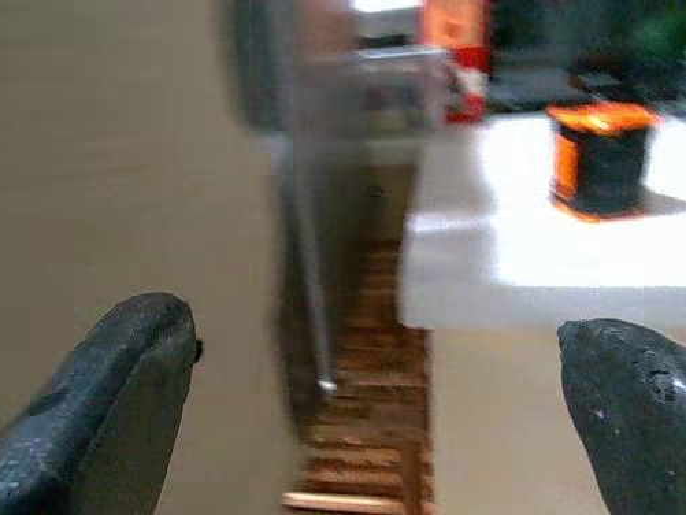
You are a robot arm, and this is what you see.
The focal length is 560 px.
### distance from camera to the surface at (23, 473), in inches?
About 2.2 inches.

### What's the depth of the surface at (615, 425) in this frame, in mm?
It's about 82 millimeters away.

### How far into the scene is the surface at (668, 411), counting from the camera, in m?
About 0.070 meters.

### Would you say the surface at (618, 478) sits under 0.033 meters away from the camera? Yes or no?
No.

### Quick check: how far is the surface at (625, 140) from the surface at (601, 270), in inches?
Looks like 5.4 inches.

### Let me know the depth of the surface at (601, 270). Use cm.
Maybe 37.2 centimeters.

